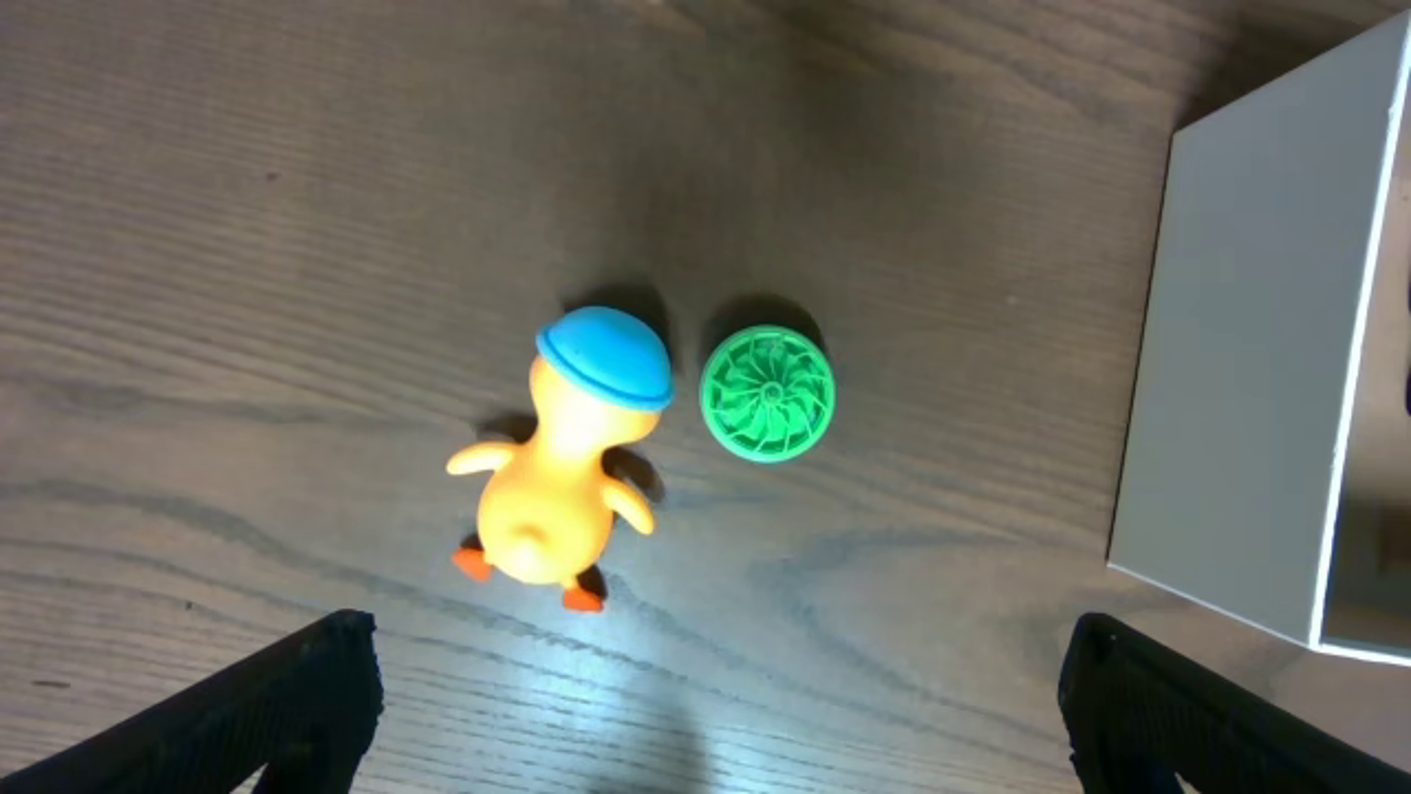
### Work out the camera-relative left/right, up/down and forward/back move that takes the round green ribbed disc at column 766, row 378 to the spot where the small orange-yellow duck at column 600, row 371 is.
Left: 5.9 cm; up: 0.2 cm; back: 2.2 cm

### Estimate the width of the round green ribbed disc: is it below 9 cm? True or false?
True

